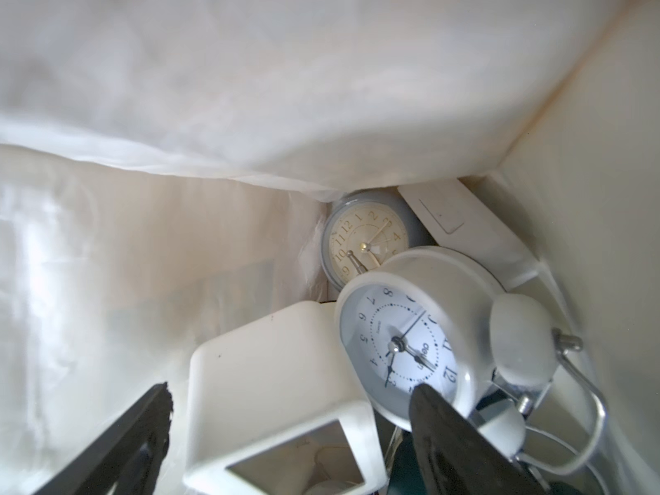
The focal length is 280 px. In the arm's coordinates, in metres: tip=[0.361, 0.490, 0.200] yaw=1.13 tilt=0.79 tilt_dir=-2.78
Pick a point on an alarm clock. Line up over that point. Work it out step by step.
Alarm clock: pixel (404, 339)
Going straight down, the gripper lands at: (370, 346)
Offset right in the image ≈ 0.019 m
Offset up in the image ≈ 0.008 m
Image right, in the arm's axes = (cos(yaw), sin(yaw)) = (cos(1.13), sin(1.13)) = (0.427, 0.904)
Image up, in the arm's axes = (-sin(yaw), cos(yaw)) = (-0.904, 0.427)
Move = offset right * image right + offset up * image up = 0.019 * (0.427, 0.904) + 0.008 * (-0.904, 0.427) = (0.001, 0.021) m
New position = tip + move = (0.361, 0.490) + (0.001, 0.021) = (0.362, 0.511) m
Distance to move = sqrt(0.001^2 + 0.021^2) = 0.021 m
Lined up before moving (within 0.02 m)? 0.021 >= 0.02, so no
